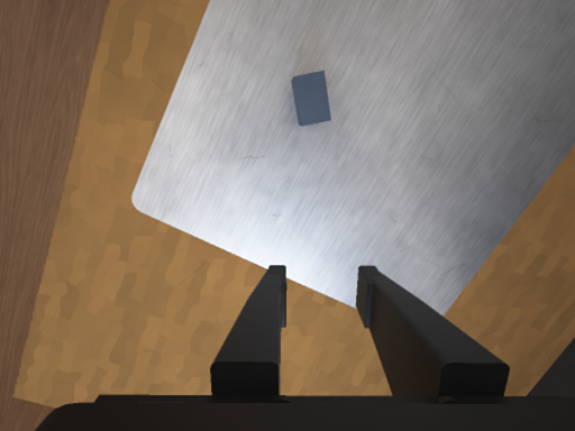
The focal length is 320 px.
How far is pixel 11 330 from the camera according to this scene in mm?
1117

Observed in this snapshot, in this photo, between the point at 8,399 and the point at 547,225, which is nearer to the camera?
the point at 547,225

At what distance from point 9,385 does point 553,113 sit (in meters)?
1.726

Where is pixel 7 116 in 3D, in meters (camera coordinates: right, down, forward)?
(-0.802, -0.285, 0.904)

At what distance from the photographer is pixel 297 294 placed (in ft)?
0.971

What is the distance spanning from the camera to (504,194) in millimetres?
276

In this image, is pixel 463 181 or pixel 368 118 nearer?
pixel 368 118

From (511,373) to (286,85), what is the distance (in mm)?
375

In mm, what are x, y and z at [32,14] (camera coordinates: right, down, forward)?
(-673, -531, 832)

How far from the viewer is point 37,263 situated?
1045mm

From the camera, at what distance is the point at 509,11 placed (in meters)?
0.232

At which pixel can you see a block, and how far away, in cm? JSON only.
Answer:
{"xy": [311, 98], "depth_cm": 21.5}

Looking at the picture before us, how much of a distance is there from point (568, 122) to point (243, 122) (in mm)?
266

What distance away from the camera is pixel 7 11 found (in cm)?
82.7

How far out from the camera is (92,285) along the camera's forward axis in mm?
282

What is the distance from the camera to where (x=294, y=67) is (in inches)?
9.30

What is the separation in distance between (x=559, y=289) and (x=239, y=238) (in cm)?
31.5

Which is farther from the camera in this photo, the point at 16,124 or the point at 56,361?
the point at 16,124
